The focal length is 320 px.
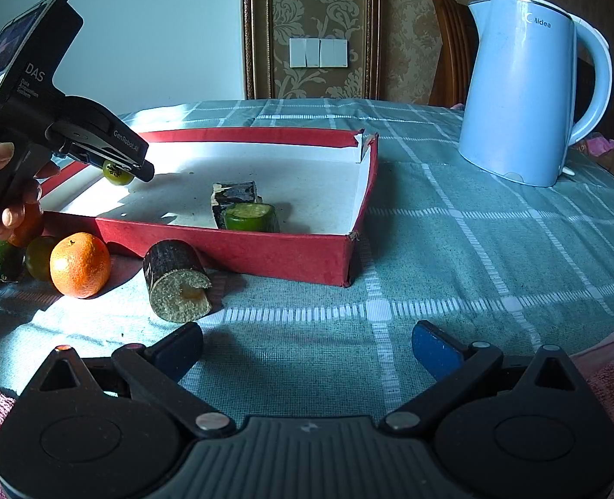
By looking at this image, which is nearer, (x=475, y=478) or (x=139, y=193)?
(x=475, y=478)

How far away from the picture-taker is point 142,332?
6.10 inches

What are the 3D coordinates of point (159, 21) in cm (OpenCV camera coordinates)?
(-41.8, -64.5, 68.0)

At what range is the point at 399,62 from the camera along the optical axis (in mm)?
924

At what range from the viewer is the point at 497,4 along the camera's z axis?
0.243m

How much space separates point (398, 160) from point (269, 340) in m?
0.272

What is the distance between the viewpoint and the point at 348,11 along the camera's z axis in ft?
2.460

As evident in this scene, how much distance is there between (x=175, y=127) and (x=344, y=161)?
324 mm

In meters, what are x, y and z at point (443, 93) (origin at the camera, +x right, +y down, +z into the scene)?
(0.456, -0.520, 0.925)

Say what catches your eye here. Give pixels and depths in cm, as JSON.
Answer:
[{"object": "dark cut chunk", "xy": [176, 279], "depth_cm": 14.9}, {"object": "tray", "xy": [267, 254], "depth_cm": 17.4}, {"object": "light blue kettle", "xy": [523, 89], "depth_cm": 27.2}]

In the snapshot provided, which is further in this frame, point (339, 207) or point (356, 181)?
point (356, 181)

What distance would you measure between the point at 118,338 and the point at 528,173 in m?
0.420

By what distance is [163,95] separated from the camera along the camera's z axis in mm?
813

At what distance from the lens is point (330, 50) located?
2.648 ft

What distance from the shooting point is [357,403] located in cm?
12.7

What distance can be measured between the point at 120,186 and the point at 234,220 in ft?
0.659

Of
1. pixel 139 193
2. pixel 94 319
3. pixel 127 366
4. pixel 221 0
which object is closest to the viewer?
pixel 127 366

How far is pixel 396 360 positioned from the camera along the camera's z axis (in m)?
0.144
